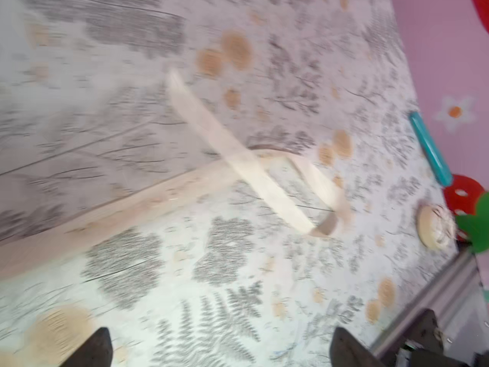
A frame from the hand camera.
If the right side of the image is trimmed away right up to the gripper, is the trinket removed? Yes.
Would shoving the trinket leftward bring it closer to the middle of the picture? Yes.
